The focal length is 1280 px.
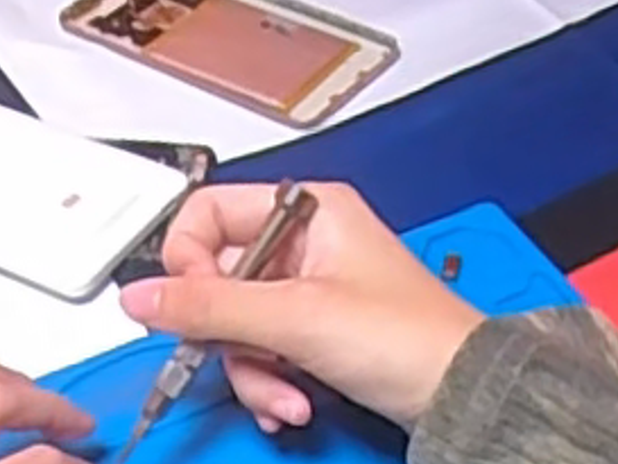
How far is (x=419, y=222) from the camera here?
1.639ft

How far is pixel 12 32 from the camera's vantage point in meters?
0.617

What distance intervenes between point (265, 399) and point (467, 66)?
0.804 feet

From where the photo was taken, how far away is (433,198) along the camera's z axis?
1.680ft

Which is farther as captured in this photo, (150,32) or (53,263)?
(150,32)

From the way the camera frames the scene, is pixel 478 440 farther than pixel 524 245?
No

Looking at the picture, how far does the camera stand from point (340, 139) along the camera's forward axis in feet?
1.793

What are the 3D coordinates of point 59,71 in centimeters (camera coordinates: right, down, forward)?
(-11.4, -7.4, 59.4)

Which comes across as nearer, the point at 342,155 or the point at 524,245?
the point at 524,245

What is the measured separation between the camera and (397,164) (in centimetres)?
53.1

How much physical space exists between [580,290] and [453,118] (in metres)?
0.115

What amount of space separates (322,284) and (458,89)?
0.228 m

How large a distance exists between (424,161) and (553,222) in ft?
0.209

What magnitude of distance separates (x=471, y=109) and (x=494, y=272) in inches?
4.26

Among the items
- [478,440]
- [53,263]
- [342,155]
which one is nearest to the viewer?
[478,440]

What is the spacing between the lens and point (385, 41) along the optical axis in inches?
23.23

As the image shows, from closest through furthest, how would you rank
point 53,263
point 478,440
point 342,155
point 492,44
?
point 478,440 < point 53,263 < point 342,155 < point 492,44

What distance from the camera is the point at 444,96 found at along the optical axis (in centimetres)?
56.9

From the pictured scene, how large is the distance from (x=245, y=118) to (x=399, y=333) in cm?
22.3

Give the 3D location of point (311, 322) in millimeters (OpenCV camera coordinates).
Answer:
(1, 25, 360)

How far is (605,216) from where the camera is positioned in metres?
0.500

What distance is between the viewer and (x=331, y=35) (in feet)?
1.950

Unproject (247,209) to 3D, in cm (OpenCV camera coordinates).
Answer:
(-1.9, -0.7, 40.2)
